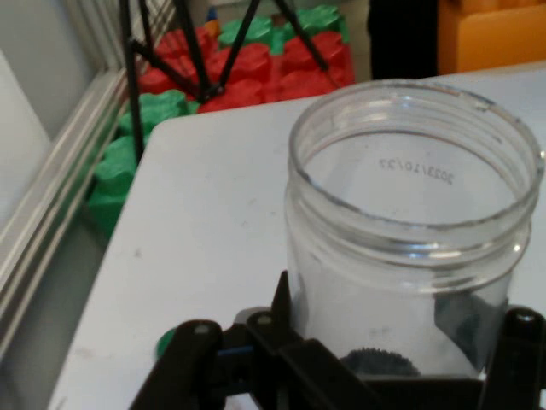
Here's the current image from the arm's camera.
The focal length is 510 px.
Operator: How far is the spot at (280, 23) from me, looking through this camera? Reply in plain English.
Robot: The z-distance from the camera to the spot at (280, 23) is 123.2 cm.
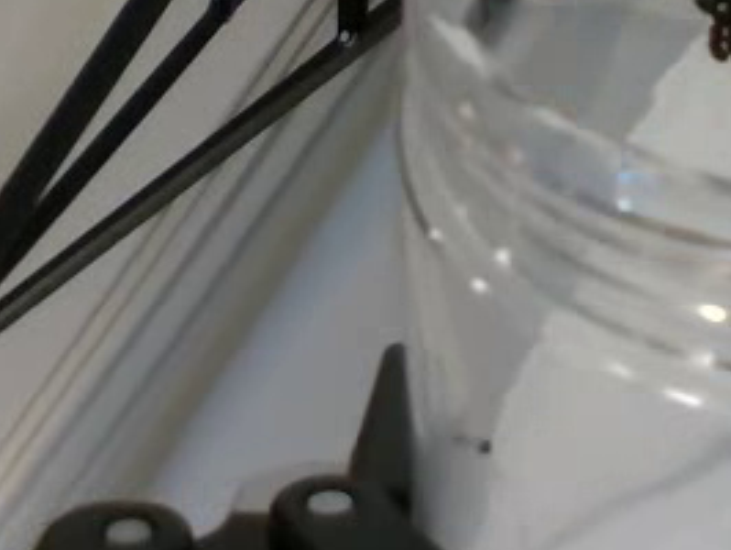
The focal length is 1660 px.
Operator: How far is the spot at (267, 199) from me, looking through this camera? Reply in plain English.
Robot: The z-distance from the camera to the spot at (267, 199) is 117.6 cm.
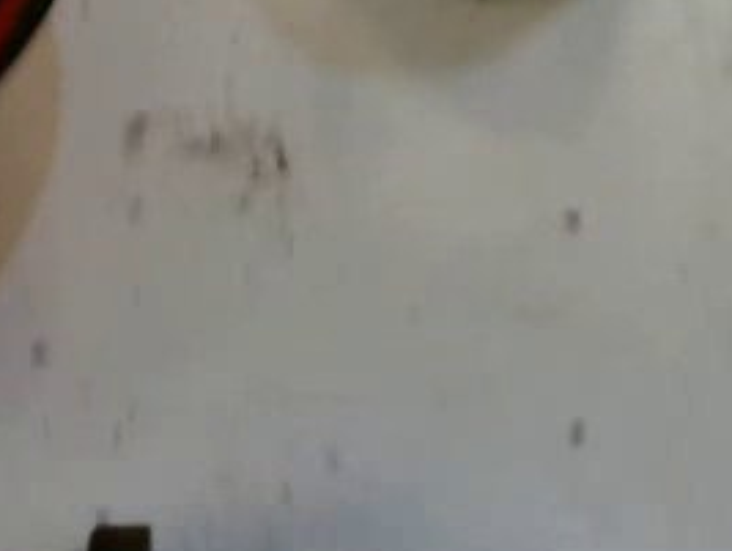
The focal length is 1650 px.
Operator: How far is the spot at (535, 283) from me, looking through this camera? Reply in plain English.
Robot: The z-distance from the camera to the spot at (535, 283) is 33.0 cm.
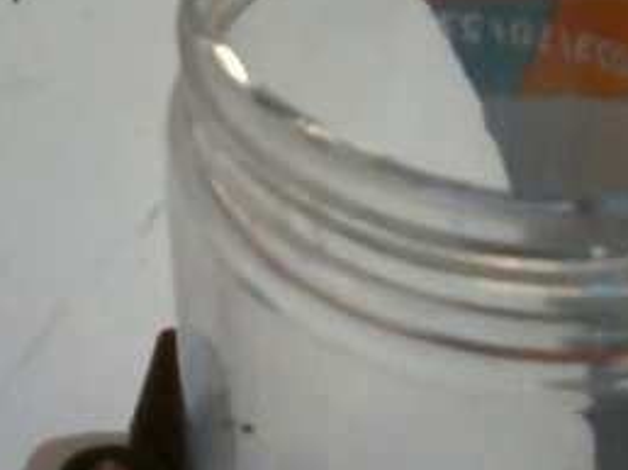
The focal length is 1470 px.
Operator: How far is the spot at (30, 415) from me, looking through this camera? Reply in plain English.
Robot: The z-distance from the camera to the spot at (30, 415) is 34.3 cm.
